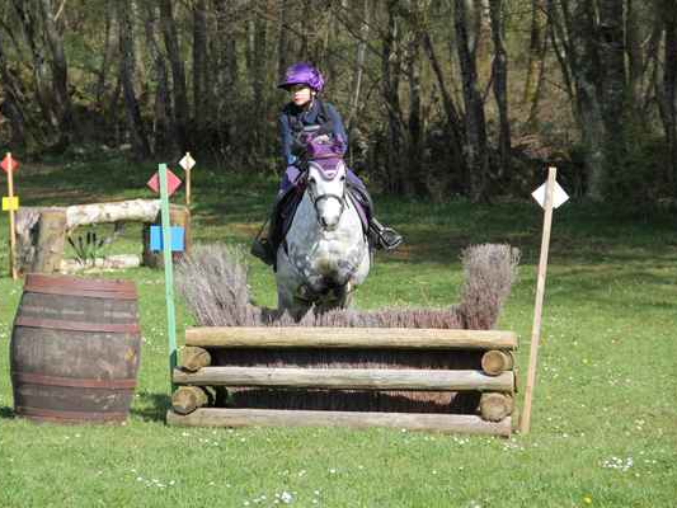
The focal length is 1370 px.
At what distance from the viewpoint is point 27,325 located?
986 cm

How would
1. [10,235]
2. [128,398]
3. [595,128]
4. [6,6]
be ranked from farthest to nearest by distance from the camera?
[6,6], [595,128], [10,235], [128,398]

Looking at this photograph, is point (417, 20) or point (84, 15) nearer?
point (417, 20)

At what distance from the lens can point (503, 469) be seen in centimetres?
861

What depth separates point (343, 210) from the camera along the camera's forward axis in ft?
34.9

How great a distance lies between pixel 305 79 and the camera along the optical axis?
1165 centimetres

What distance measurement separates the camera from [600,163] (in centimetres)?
3088

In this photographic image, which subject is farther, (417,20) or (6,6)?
(6,6)

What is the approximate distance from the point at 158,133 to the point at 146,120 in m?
3.04

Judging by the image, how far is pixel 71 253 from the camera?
1024 inches

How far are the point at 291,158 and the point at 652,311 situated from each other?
884cm

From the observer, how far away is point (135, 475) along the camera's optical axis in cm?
821

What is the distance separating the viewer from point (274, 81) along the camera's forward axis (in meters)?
43.3

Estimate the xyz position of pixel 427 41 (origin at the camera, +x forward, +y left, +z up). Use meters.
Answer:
(33.78, -2.19, 5.25)

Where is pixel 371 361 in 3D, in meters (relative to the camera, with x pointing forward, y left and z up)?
(10.23, -0.25, -0.80)

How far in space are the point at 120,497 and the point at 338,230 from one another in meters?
3.59

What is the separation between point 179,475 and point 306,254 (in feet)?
10.0

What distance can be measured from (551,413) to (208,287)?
339 centimetres

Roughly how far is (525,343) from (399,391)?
19.6ft

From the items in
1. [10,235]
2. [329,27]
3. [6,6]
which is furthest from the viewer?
[6,6]

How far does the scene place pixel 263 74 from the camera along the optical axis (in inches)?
1689

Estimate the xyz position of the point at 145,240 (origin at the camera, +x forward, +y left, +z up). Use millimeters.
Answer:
(23635, 3340, 231)

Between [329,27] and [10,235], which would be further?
[329,27]
